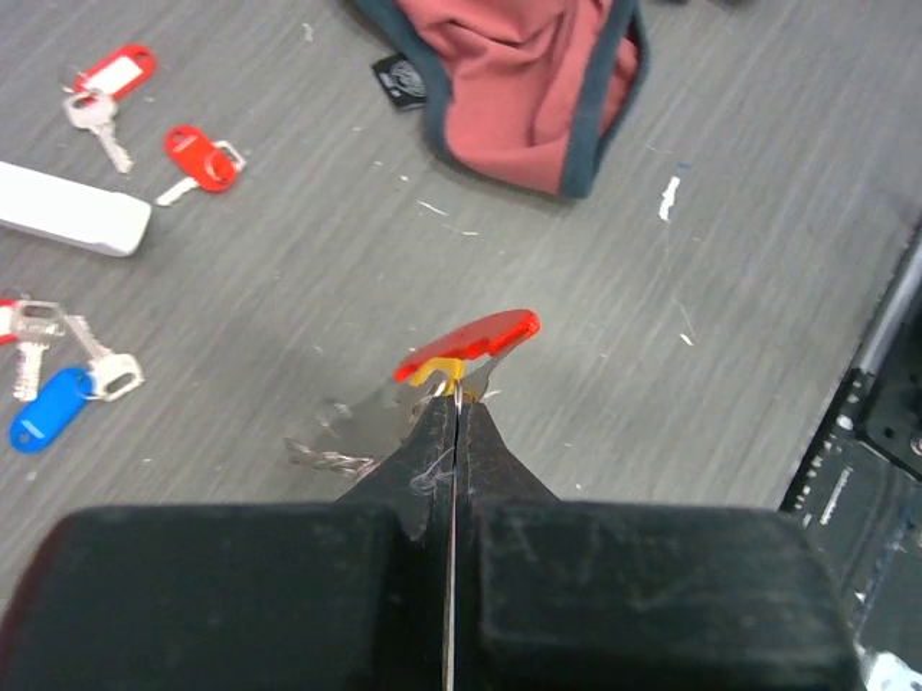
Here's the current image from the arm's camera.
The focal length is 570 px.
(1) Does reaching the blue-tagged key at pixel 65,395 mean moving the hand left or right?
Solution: left
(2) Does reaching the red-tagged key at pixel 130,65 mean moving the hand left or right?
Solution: left
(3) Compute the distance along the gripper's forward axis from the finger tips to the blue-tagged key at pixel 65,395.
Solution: 0.078 m
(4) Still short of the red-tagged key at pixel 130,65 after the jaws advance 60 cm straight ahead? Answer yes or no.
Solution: no
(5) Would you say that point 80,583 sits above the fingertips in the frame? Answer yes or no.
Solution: no
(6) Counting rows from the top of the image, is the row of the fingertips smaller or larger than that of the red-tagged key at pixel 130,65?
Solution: larger
